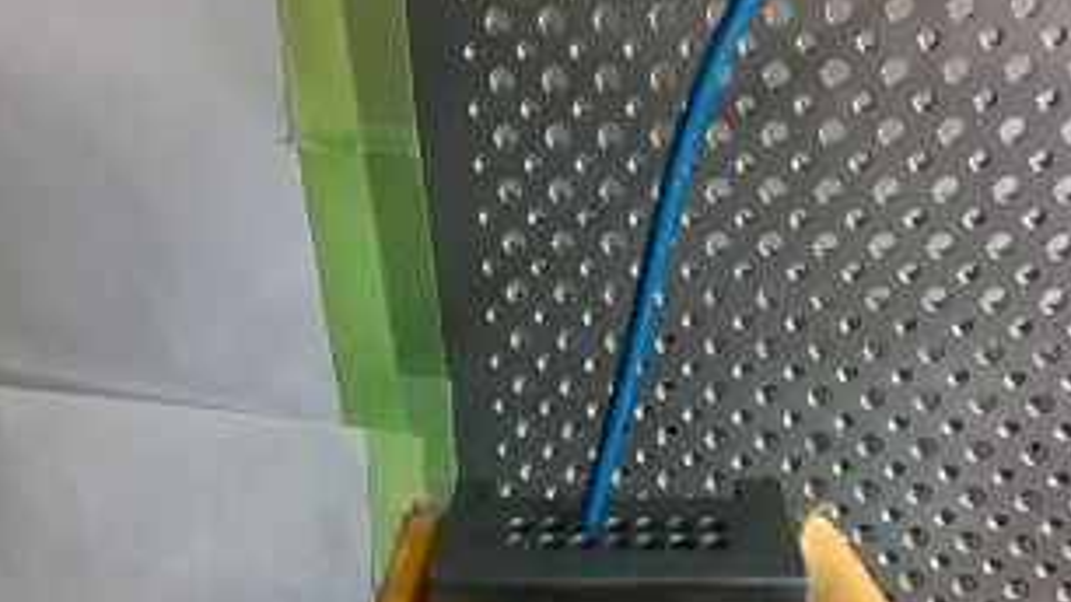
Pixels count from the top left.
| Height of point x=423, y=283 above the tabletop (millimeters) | 0 |
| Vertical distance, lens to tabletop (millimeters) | 389 |
